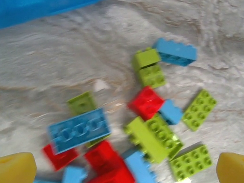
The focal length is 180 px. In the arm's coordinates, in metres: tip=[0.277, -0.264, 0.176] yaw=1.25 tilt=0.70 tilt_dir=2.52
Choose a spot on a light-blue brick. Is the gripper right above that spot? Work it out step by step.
Light-blue brick: at (78, 131)
Going straight down, the gripper lands at: (99, 146)
Offset right in the picture ≈ -0.025 m
Offset up in the picture ≈ 0.018 m
Picture right, in the arm's axes = (cos(yaw), sin(yaw)) = (cos(1.25), sin(1.25)) = (0.315, 0.949)
Picture up, in the arm's axes = (-sin(yaw), cos(yaw)) = (-0.949, 0.315)
Move = offset right × picture right + offset up × picture up = -0.025 × (0.315, 0.949) + 0.018 × (-0.949, 0.315) = (-0.025, -0.018) m
New position = tip + move = (0.277, -0.264) + (-0.025, -0.018) = (0.252, -0.282) m
Distance to move = √((-0.025)² + (-0.018)²) = 0.031 m
Lined up (within 0.02 m)? 0.031 ≥ 0.02, so no
